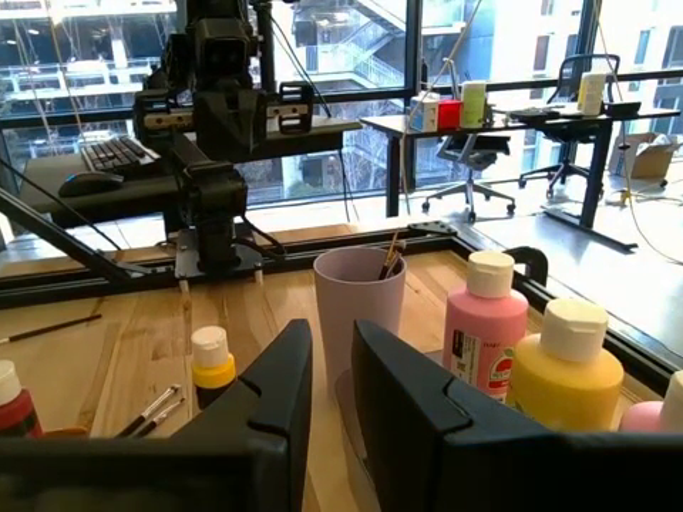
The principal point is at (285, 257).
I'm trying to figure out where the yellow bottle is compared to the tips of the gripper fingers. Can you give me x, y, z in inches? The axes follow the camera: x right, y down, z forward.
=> 4.7, 1.4, 4.2
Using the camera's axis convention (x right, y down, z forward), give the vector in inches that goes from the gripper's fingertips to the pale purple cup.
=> 1.5, 0.5, 9.5
